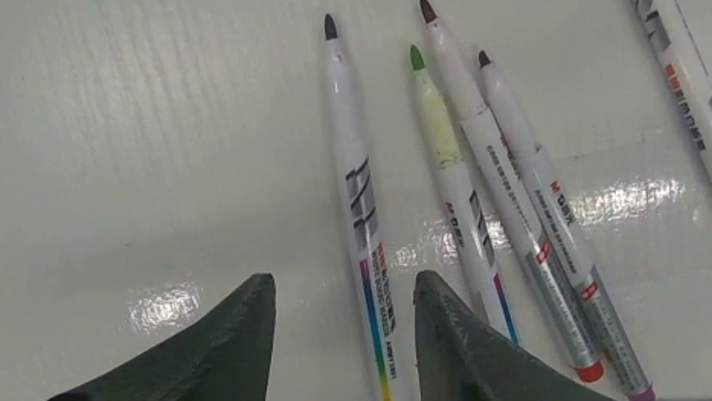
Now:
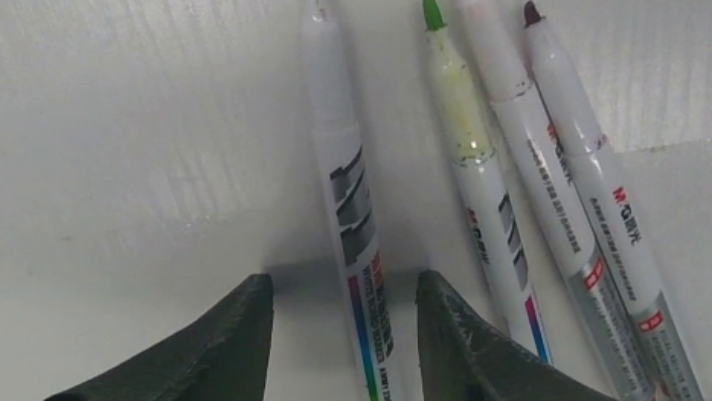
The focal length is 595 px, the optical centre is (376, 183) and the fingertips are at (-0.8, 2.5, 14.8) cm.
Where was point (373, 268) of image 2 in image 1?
[378, 253]
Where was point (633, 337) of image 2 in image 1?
[577, 305]
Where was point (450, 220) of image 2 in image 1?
[433, 214]
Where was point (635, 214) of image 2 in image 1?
[567, 201]
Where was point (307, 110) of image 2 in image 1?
[327, 130]
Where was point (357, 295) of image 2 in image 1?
[367, 275]
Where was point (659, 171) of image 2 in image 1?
[581, 172]
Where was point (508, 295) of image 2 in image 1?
[480, 272]
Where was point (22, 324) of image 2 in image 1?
[78, 323]
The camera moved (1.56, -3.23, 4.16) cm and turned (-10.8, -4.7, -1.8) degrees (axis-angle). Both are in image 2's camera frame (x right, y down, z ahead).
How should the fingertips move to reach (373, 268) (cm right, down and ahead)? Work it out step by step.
Same point in image 1: (378, 253)
Lens distortion: small
With the camera's turn undone = (378, 253) rotated by (10.8, 4.7, 1.8) degrees = (427, 141)
Shift in y = 141 - 268 = -127 px
Pixels from centre = 141 - 183 = -42 px
Depth = (focal length * move down - pixels from centre * move ahead) / shift = (595 * (-3.23) - (-42) * 4.16) / (-127) = (-1921.85 - (-174.72)) / (-127) = -1747.13 / (-127) = 13.8 cm
Right of the camera = (x - centre x) * depth / focal length = (373 - 376) * 13.8 / 595 = -0.1 cm
Down from the camera = (y - centre y) * depth / focal length = (268 - 183) * 13.8 / 595 = 2.0 cm
From the fingertips = (right, down, depth) - fingertips = (-0.1, 2.0, 13.8) - (-0.8, 2.5, 14.8) = (0.7, -0.5, -1.0) cm
Would the fingertips close on that exact spot? maybe
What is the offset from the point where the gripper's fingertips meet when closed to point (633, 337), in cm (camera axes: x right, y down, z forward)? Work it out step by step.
Same point in image 1: (577, 305)
Lens distortion: small
With the camera's turn undone = (577, 305) rotated by (10.8, 4.7, 1.8) degrees = (626, 200)
Shift in y = 200 - 337 = -137 px
Pixels from centre = 200 - 183 = 17 px
Depth = (focal length * move down - pixels from centre * move ahead) / shift = (595 * (-3.23) - 17 * 4.16) / (-137) = (-1921.85 - 70.72) / (-137) = -1992.57 / (-137) = 14.5 cm
Right of the camera = (x - centre x) * depth / focal length = (633 - 376) * 14.5 / 595 = 6.3 cm
Down from the camera = (y - centre y) * depth / focal length = (337 - 183) * 14.5 / 595 = 3.8 cm
From the fingertips = (right, down, depth) - fingertips = (6.3, 3.8, 14.5) - (-0.8, 2.5, 14.8) = (7.1, 1.3, -0.3) cm
Would the fingertips close on that exact spot? no
